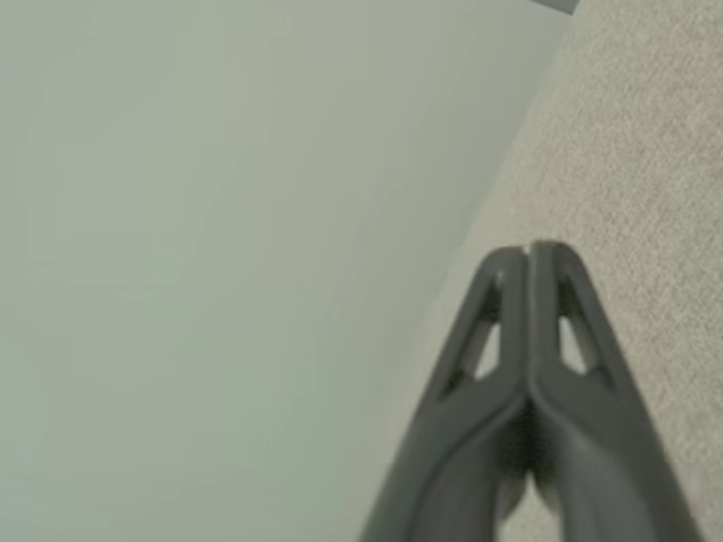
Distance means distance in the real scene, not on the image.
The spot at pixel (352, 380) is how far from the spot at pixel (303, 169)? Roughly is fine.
10 inches
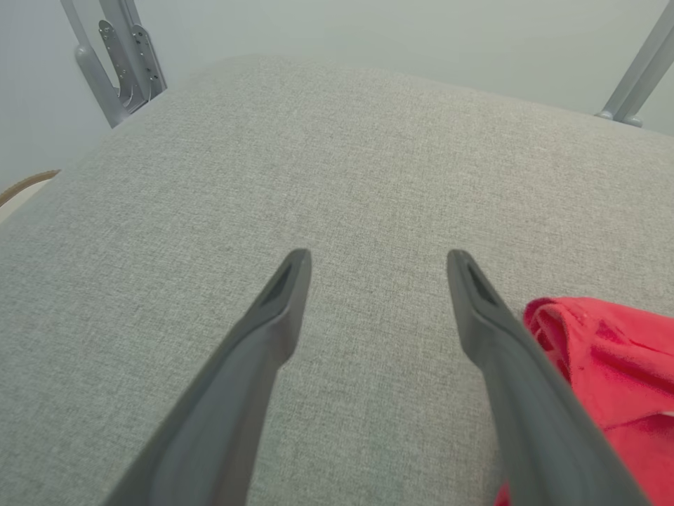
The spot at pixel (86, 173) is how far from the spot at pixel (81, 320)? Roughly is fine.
5 inches
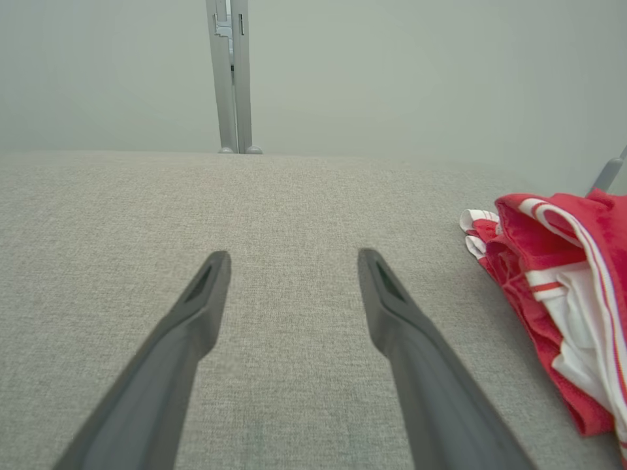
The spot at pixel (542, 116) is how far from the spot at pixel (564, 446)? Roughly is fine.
31 inches
